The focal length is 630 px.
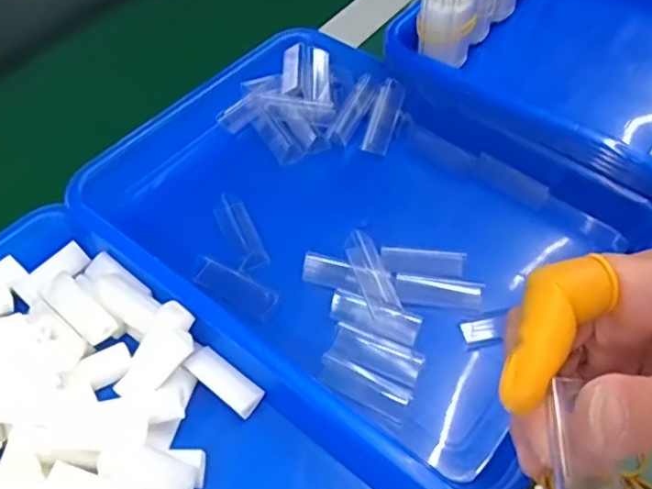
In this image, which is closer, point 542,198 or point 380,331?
point 380,331

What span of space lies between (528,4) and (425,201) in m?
0.23

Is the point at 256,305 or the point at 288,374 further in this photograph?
the point at 256,305

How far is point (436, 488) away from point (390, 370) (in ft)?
0.25

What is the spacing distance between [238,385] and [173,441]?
0.04 meters

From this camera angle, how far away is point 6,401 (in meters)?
0.32

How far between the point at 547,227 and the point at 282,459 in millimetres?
245

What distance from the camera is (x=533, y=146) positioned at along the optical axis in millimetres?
437

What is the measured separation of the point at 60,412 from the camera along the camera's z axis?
325 mm

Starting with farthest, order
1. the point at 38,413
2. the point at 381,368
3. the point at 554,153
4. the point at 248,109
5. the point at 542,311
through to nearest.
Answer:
the point at 248,109 → the point at 554,153 → the point at 381,368 → the point at 38,413 → the point at 542,311

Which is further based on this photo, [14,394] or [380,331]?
[380,331]

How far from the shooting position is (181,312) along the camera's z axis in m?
0.35

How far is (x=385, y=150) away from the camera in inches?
18.55

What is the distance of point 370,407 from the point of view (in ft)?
1.13

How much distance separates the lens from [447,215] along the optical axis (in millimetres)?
465

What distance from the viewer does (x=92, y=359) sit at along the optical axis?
1.179 ft

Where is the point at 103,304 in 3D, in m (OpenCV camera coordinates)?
(-0.128, 0.034, 0.363)

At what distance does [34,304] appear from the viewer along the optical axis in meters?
0.39

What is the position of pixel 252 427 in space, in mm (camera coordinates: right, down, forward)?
(-40, 100, 343)

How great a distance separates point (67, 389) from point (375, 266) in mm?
187

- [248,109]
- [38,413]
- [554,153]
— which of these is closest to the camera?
[38,413]

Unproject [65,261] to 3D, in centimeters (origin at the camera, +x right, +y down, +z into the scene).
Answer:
(-16.6, 1.1, 40.2)

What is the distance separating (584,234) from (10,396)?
36.8 cm
